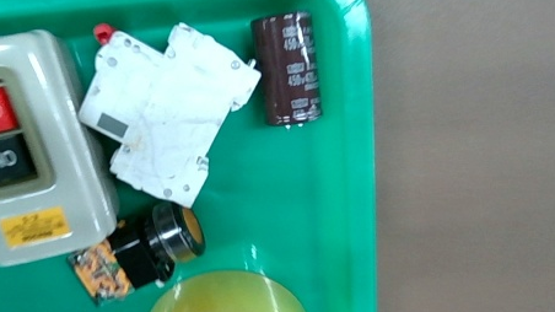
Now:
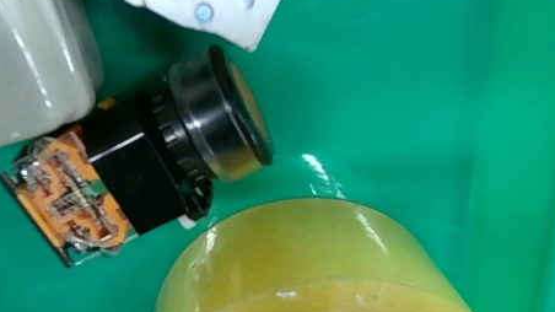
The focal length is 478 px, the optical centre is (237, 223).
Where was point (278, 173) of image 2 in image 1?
[211, 256]
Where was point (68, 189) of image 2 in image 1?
[100, 266]
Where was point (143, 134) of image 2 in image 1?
[138, 240]
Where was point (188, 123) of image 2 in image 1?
[160, 236]
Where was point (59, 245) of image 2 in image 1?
[93, 294]
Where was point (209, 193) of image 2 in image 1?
[173, 268]
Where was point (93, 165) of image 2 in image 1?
[114, 255]
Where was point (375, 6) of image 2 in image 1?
[256, 175]
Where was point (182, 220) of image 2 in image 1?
[157, 282]
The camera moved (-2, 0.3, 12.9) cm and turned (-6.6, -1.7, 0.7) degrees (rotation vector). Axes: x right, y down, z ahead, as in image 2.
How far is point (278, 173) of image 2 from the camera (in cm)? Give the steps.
In image 1: (211, 256)
Lens distortion: small
Corrected for the turn = (211, 256) rotated by (6.6, 1.7, -0.7) degrees = (225, 201)
Disparity in x = 225 - 278 = -53 px
Pixels from centre = 225 - 237 = -12 px
Depth = (focal length * move right - pixels from centre * move ahead) / disparity = (478 * (-2) - (-12) * 12.9) / (-53) = (-956 - (-154.8)) / (-53) = -801.2 / (-53) = 15.1 cm
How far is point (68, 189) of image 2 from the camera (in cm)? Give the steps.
In image 1: (100, 266)
Lens distortion: small
Corrected for the turn = (100, 266) rotated by (6.6, 1.7, -0.7) degrees = (116, 212)
Disparity in x = 116 - 68 = 48 px
Pixels from centre = 116 - 237 = -121 px
Depth = (focal length * move right - pixels from centre * move ahead) / disparity = (478 * (-2) - (-121) * 12.9) / 48 = (-956 - (-1560.9)) / 48 = 604.9 / 48 = 12.6 cm
